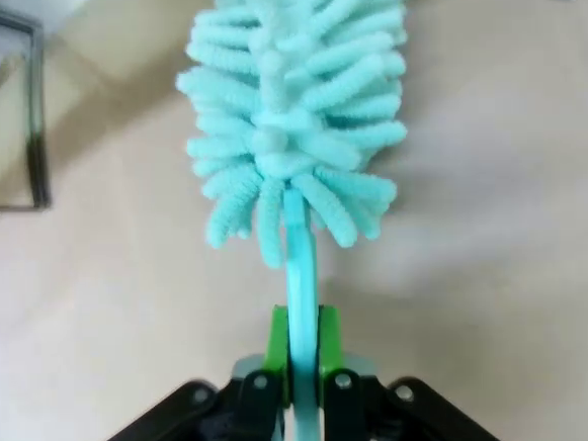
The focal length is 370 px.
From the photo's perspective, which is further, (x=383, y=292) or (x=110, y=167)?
(x=110, y=167)

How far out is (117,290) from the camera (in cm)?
23.5

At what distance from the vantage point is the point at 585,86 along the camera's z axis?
0.438 ft

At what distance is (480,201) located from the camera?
157 mm

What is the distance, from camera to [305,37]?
0.101 meters

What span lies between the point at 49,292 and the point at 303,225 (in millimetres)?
278

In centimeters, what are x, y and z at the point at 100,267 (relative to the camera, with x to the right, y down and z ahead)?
(-14.1, 3.3, 23.9)

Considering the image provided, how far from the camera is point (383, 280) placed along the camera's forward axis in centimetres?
17.3

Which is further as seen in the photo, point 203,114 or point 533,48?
point 533,48

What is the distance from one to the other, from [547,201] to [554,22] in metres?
0.097

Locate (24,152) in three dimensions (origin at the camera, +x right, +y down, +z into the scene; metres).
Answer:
(-0.252, -0.067, 0.274)

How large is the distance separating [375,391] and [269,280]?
4.15 inches

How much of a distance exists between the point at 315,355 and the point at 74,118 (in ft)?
0.837

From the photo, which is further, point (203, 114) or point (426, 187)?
point (426, 187)

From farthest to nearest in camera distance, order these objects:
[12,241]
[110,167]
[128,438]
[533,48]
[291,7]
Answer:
1. [12,241]
2. [110,167]
3. [533,48]
4. [291,7]
5. [128,438]

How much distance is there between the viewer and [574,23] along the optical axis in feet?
0.432

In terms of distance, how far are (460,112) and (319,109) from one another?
0.300ft

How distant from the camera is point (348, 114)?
0.107m

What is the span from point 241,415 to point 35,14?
413 millimetres

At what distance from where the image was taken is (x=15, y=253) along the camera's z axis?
0.943ft

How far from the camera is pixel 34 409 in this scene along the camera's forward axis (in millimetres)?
309

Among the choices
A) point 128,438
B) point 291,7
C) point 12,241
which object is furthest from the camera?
point 12,241

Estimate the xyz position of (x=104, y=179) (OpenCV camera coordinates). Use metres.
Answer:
(-0.133, -0.030, 0.233)
